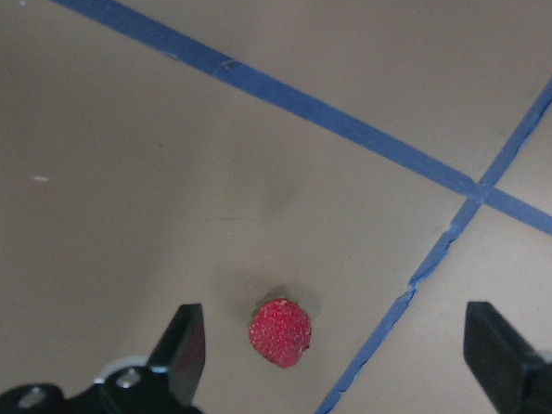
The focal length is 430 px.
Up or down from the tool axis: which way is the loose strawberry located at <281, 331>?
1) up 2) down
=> 2
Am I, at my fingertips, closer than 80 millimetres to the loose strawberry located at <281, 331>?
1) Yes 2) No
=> 1
